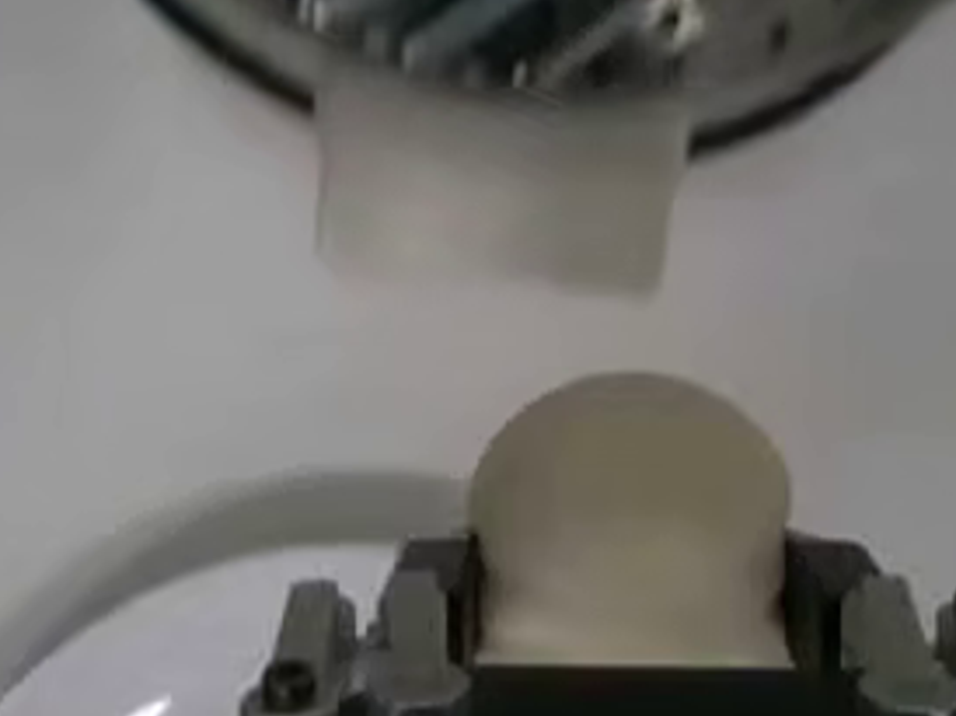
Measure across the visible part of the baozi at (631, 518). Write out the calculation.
Real span ≈ 6.3 cm
Edges: (469, 518), (786, 518)
Span in the image = 786 - 469 = 317 px
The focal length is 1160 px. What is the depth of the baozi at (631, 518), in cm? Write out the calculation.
Distance from the camera = focal length · real span / span in the image = 1160 · 6.3 / 317 = 23.1 cm
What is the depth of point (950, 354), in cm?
46.9
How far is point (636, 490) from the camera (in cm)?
22.5
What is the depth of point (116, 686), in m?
0.40
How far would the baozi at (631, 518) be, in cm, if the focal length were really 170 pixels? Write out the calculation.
Distance from the camera = focal length · real span / span in the image = 170 · 6.3 / 317 = 3.4 cm
